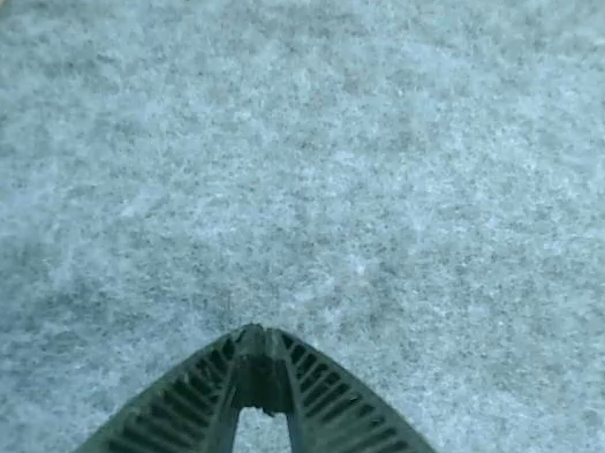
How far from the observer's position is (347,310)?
0.150m

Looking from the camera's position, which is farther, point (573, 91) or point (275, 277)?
point (573, 91)

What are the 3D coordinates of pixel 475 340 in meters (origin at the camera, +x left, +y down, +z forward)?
(-0.052, 0.034, 0.155)

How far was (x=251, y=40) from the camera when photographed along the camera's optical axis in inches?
6.55

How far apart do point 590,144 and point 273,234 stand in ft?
0.385

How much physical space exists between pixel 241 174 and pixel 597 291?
120 mm

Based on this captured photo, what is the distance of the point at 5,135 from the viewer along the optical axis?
14.3 centimetres

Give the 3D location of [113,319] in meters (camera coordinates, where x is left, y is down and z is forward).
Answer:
(0.050, 0.025, 0.136)

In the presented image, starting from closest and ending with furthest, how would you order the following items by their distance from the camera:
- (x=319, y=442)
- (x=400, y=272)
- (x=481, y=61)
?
(x=319, y=442), (x=400, y=272), (x=481, y=61)

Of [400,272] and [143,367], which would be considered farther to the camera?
[400,272]

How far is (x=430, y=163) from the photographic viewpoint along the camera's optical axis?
0.551 ft

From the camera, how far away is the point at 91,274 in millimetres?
138

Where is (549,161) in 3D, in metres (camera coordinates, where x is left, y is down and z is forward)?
(-0.083, -0.022, 0.178)

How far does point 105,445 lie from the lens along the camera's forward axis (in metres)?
0.084

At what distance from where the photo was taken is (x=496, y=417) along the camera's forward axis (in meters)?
0.150

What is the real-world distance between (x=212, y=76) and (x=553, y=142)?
0.382ft

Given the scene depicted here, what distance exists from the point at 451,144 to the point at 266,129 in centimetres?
6.1

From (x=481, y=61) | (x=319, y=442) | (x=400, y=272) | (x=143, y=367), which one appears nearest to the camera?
(x=319, y=442)

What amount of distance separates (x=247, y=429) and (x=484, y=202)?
0.101 metres

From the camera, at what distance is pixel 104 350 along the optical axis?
0.134m

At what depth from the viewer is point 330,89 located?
0.167m

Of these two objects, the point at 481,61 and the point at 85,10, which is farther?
the point at 481,61

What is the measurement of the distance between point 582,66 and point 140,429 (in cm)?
19.0
